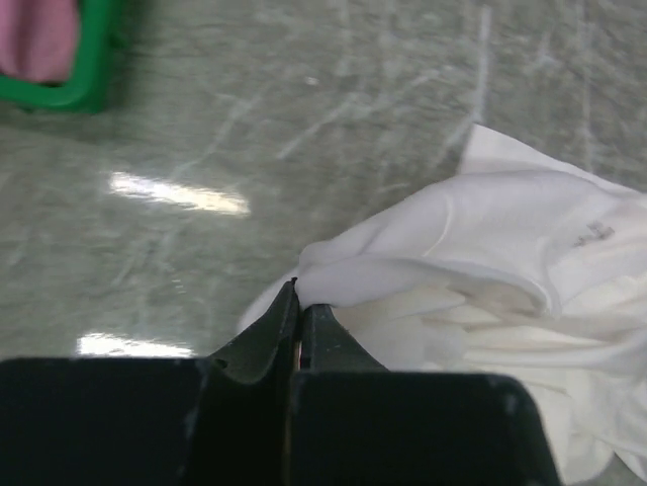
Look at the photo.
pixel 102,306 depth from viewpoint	0.278 metres
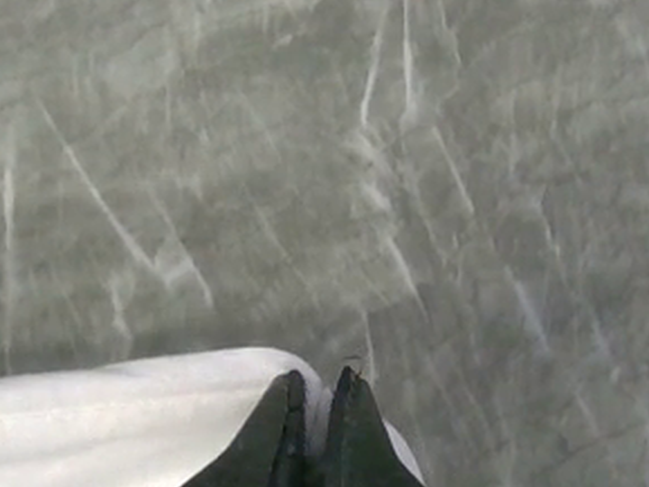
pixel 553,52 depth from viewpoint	0.256 metres
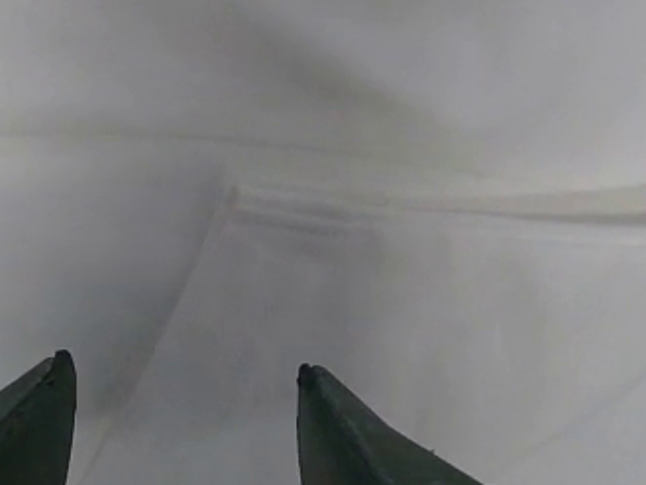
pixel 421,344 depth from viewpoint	0.197 metres
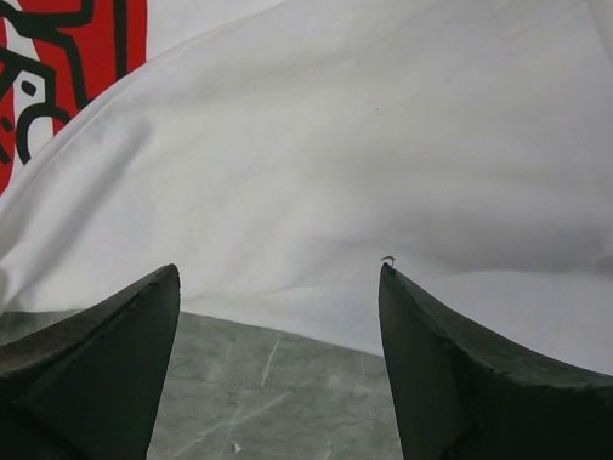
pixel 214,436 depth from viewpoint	0.278 metres
